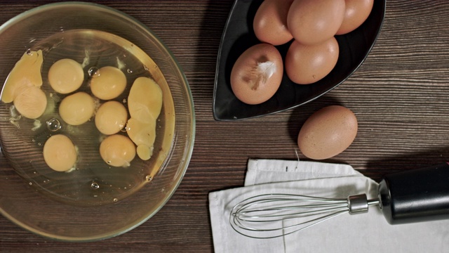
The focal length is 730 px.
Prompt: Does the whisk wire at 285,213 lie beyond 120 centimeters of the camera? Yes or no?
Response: no

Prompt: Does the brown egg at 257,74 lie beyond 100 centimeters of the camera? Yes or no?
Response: no

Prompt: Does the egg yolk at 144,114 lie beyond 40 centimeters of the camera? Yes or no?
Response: yes

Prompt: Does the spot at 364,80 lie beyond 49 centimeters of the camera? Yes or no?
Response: yes

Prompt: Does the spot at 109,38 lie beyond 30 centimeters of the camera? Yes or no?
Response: yes

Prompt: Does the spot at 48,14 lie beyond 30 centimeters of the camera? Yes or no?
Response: yes

